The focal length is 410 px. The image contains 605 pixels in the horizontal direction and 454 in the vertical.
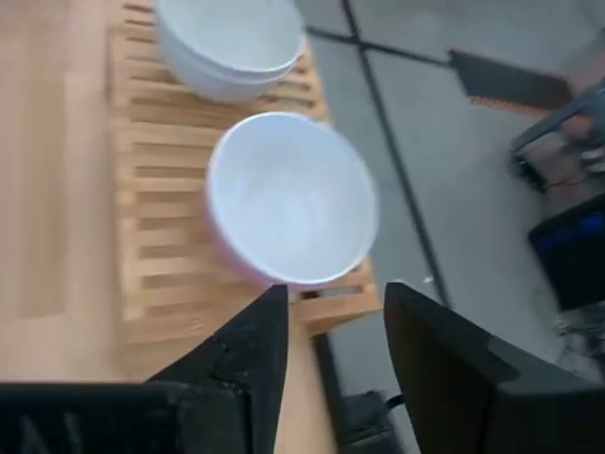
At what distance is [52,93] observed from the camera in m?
0.551

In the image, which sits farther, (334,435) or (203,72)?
(334,435)

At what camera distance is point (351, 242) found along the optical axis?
0.353 m

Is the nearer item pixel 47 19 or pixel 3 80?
pixel 3 80

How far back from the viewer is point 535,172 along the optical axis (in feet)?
8.382

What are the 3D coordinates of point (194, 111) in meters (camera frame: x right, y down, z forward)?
(-0.115, -0.123, 0.434)

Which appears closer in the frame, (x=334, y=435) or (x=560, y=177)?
(x=334, y=435)

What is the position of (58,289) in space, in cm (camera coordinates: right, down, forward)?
(-27.8, 7.1, 45.7)

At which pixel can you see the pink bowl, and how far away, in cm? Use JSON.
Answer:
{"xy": [237, 257], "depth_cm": 30.1}

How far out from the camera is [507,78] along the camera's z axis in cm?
297.1

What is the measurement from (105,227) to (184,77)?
237 mm

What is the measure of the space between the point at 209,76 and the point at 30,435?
37.4 centimetres

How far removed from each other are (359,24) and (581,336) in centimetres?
215.0

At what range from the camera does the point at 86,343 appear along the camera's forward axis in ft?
1.469

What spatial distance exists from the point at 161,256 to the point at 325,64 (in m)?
2.027

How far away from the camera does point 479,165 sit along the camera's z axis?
2390mm

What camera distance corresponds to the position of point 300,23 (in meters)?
0.426

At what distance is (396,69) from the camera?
95.77 inches
